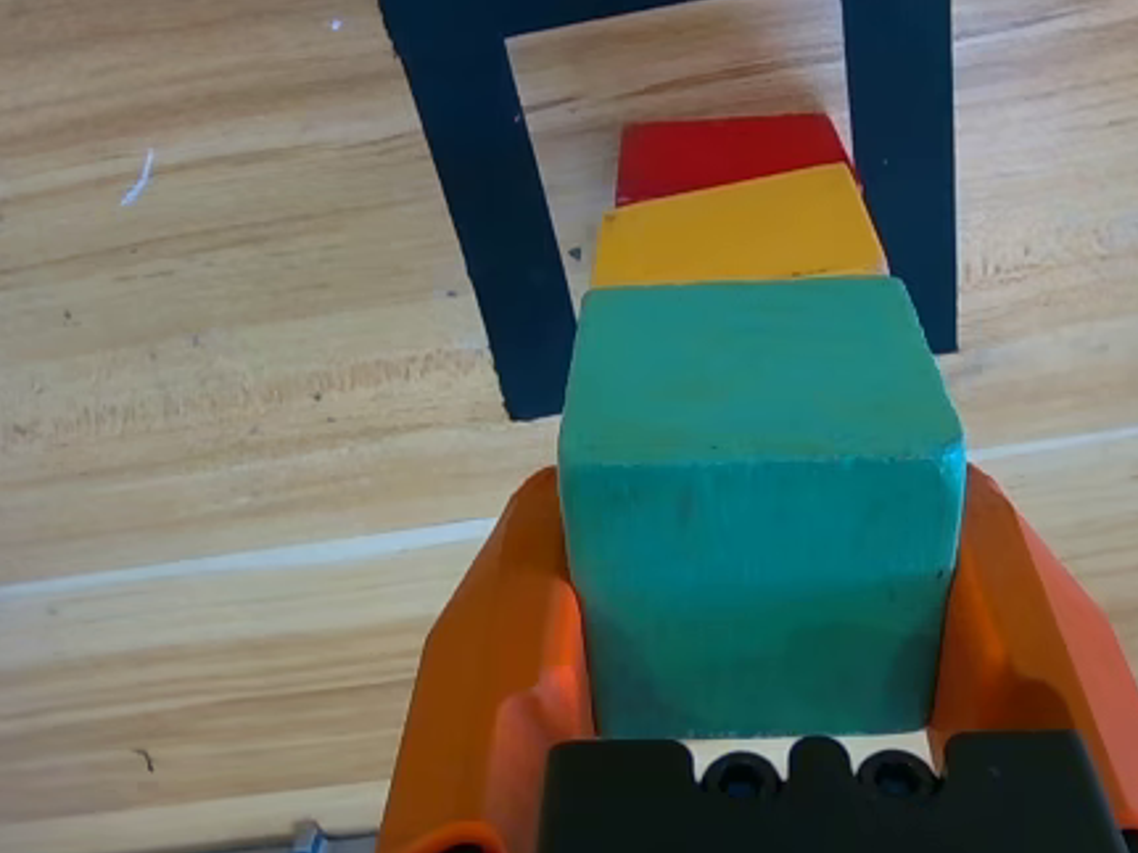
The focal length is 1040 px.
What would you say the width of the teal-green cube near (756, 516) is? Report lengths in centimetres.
4.0 cm

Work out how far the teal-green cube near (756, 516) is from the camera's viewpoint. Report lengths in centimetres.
10.7 cm

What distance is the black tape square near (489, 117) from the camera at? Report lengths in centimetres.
20.0 cm

